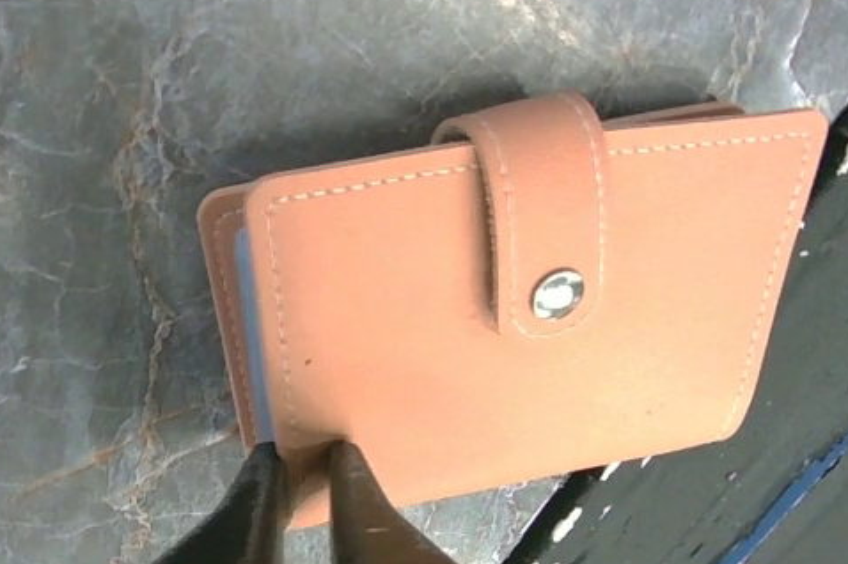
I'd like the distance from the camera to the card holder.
Roughly 0.128 metres
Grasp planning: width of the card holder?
Roughly 0.104 metres
